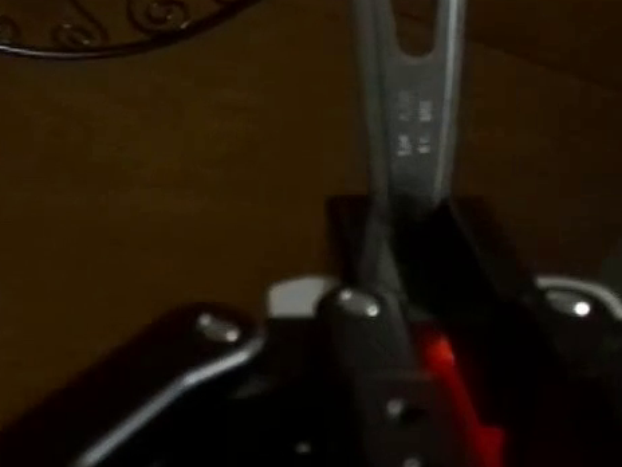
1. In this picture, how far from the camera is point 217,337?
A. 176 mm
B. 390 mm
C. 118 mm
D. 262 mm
C.
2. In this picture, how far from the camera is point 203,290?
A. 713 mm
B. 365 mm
A.
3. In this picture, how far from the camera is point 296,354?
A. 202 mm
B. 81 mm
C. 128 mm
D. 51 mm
C.
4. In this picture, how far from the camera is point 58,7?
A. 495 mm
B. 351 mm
A.
